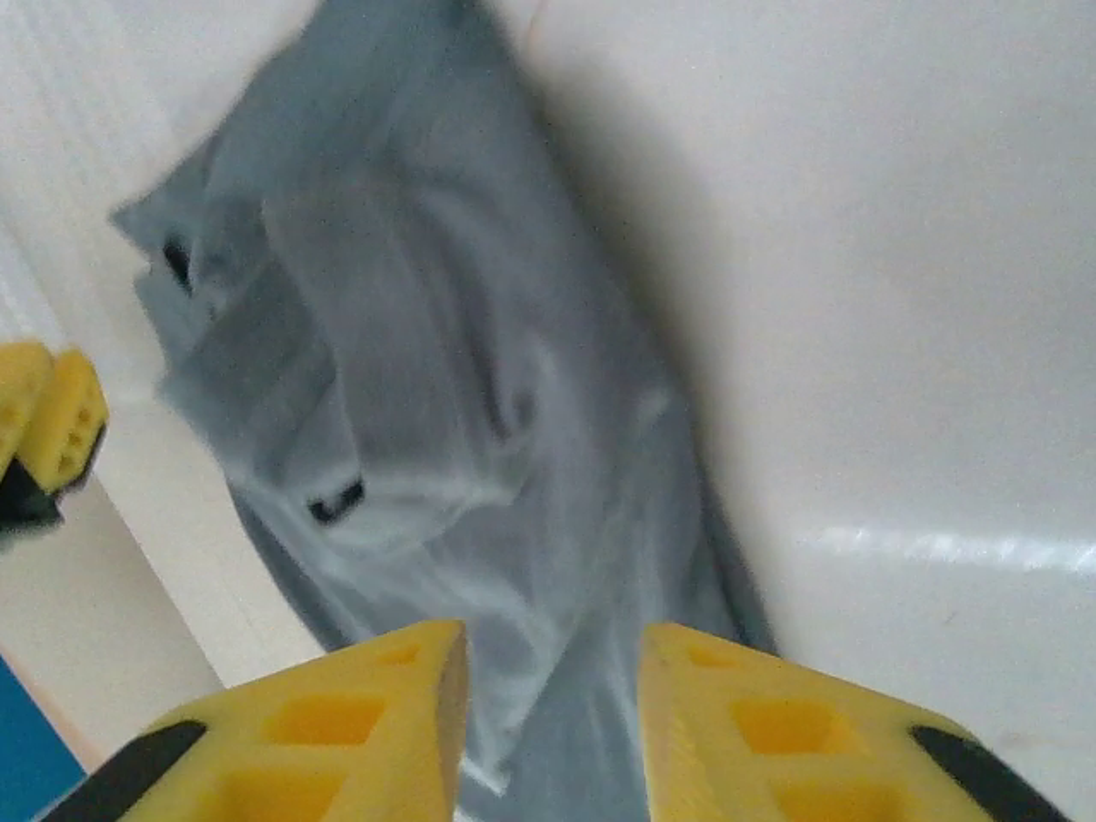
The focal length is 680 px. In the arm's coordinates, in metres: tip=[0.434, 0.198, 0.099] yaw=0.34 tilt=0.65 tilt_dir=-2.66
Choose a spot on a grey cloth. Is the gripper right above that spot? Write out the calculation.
Grey cloth: at (535, 440)
Where the gripper would land: (777, 407)
Error right in the picture ≈ -0.050 m
Error up in the picture ≈ -0.016 m
Picture right, in the arm's axes = (cos(yaw), sin(yaw)) = (cos(0.34), sin(0.34)) = (0.943, 0.333)
Picture up, in the arm's axes = (-sin(yaw), cos(yaw)) = (-0.333, 0.943)
Move = error right × picture right + error up × picture up = -0.050 × (0.943, 0.333) + (-0.016) × (-0.333, 0.943) = (-0.042, -0.032) m
Goal = tip + move = (0.434, 0.198) + (-0.042, -0.032) = (0.392, 0.166) m
Length of the move = √((-0.042)² + (-0.032)²) = 0.053 m
Lined up (within 0.02 m)? 0.053 ≥ 0.02, so no
